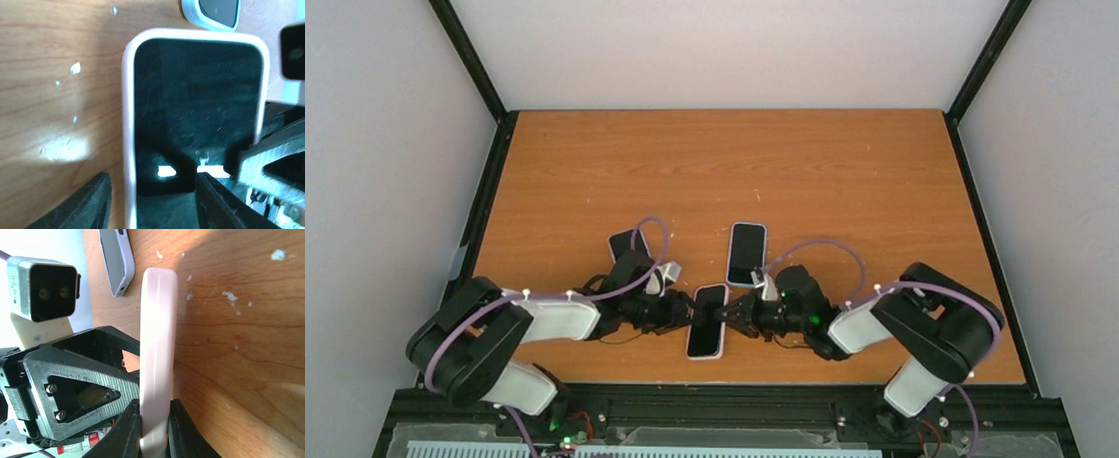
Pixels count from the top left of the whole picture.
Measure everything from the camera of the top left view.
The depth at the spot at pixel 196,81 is 3.4 in.
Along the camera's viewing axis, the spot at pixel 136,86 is 3.1 in out.
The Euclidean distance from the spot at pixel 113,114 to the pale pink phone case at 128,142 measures 0.7 in.
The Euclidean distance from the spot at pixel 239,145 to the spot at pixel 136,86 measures 2.6 in.
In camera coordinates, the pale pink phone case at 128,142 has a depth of 3.3 in.
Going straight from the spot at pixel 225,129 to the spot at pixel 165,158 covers 1.4 in.
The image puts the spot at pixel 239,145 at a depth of 4.0 in.
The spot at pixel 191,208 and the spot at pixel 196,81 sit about 2.7 in from each other.
